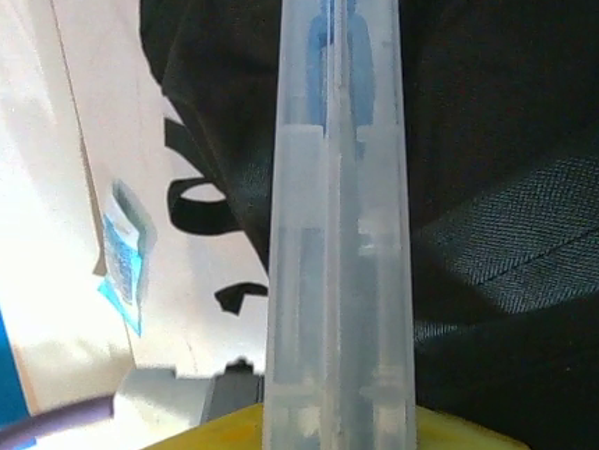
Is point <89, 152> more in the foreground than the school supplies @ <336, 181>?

no

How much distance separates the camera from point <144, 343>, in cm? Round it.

roughly 67 cm

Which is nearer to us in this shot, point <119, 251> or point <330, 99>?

point <330, 99>

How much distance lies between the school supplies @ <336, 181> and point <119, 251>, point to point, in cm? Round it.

roughly 58 cm

